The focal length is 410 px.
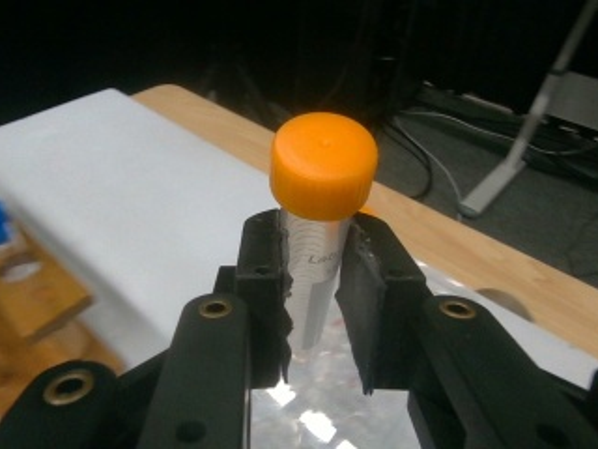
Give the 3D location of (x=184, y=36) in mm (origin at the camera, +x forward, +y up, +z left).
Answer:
(1404, 663, 407)

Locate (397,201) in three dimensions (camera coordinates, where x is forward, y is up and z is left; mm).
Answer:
(448, 25, -105)

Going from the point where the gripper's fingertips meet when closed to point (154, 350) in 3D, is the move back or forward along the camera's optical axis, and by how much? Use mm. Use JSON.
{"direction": "forward", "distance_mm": 160}

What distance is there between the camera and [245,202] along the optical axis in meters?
0.396

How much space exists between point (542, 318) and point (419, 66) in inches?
64.91

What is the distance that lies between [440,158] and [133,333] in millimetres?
1578

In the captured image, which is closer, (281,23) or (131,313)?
(131,313)

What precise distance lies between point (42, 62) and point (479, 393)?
1254 mm

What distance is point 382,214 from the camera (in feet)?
1.414

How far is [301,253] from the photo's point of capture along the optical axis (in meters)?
0.087

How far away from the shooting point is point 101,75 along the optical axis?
3.880 feet

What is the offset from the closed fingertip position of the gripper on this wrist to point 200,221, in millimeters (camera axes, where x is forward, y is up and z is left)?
(260, 9, 93)

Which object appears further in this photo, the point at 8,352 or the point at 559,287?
the point at 559,287

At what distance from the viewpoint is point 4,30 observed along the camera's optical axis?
0.899m

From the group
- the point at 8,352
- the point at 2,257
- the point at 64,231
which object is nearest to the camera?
the point at 2,257

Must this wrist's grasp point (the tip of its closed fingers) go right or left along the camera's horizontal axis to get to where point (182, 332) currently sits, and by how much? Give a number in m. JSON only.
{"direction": "left", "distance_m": 0.019}

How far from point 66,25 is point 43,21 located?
6.4cm

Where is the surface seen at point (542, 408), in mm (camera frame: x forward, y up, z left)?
(50, -22, -29)

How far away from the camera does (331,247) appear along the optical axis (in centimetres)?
8.6

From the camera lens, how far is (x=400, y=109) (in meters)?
1.823

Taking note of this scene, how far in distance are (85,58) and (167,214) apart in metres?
0.995

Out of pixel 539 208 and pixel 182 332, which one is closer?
pixel 182 332

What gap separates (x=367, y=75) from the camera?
1523 millimetres

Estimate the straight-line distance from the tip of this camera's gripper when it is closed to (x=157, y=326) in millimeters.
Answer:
214

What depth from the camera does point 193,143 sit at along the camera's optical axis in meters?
0.469

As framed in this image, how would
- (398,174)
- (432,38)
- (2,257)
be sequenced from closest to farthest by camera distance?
(2,257) < (398,174) < (432,38)

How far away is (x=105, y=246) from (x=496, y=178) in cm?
147.7
